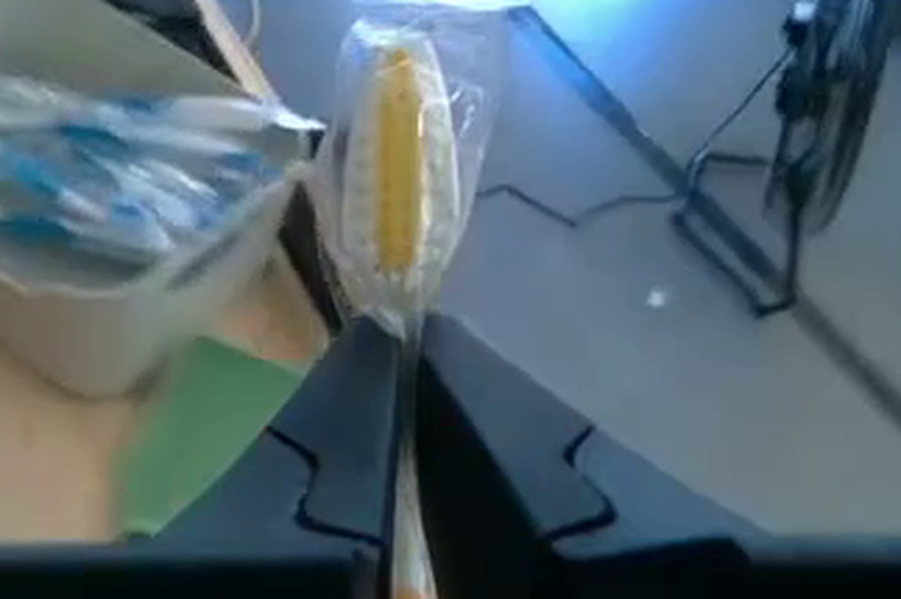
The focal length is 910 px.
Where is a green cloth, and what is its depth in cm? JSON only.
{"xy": [224, 391], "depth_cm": 37.9}
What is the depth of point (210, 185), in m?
0.381
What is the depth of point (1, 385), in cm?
37.9
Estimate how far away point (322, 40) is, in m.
2.129
